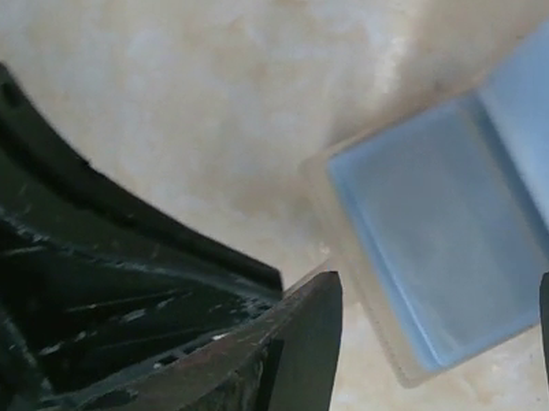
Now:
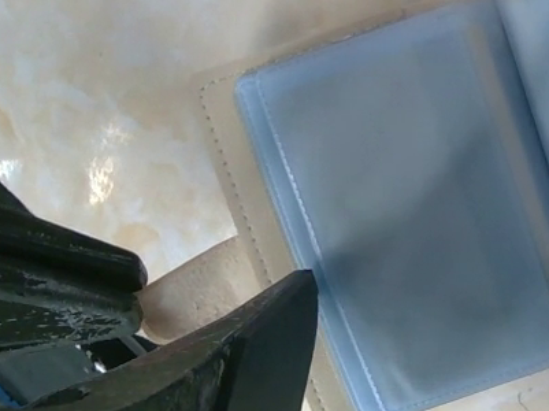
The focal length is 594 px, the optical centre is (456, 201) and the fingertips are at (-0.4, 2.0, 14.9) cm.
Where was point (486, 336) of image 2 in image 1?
[499, 297]
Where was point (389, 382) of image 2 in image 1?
[441, 342]
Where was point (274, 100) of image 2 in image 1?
[351, 168]
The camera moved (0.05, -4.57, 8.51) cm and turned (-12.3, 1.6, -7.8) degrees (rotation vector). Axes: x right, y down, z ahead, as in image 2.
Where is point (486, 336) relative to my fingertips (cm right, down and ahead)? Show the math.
In image 1: (499, 297)
Lens distortion: small
Without the rotation = (499, 297) rotated by (12.3, -1.6, 7.8) degrees = (477, 173)
Shift in y = 173 - 336 = -163 px
Pixels from centre = 173 - 201 = -28 px
Depth = (focal length * move down - pixels from centre * move ahead) / shift = (594 * (-4.57) - (-28) * 8.51) / (-163) = (-2714.58 - (-238.28)) / (-163) = -2476.3 / (-163) = 15.2 cm
Right of the camera = (x - centre x) * depth / focal length = (486 - 456) * 15.2 / 594 = 0.8 cm
Down from the camera = (y - centre y) * depth / focal length = (336 - 201) * 15.2 / 594 = 3.5 cm
Offset = (right, down, depth) - fingertips = (0.8, 3.5, 15.2) - (-0.4, 2.0, 14.9) = (1.2, 1.5, 0.3) cm
Is that point where the fingertips would close? maybe
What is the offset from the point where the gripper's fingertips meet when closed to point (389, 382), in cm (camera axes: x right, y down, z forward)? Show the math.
In image 1: (441, 342)
Lens distortion: small
Without the rotation = (441, 342) rotated by (12.3, -1.6, 7.8) degrees = (415, 208)
Shift in y = 208 - 382 = -174 px
Pixels from centre = 208 - 201 = 7 px
Depth = (focal length * move down - pixels from centre * move ahead) / shift = (594 * (-4.57) - 7 * 8.51) / (-174) = (-2714.58 - 59.57) / (-174) = -2774.15 / (-174) = 15.9 cm
Right of the camera = (x - centre x) * depth / focal length = (389 - 456) * 15.9 / 594 = -1.8 cm
Down from the camera = (y - centre y) * depth / focal length = (382 - 201) * 15.9 / 594 = 4.8 cm
Offset = (right, down, depth) - fingertips = (-1.8, 4.8, 15.9) - (-0.4, 2.0, 14.9) = (-1.4, 2.8, 1.0) cm
Is that point where the fingertips would close? no
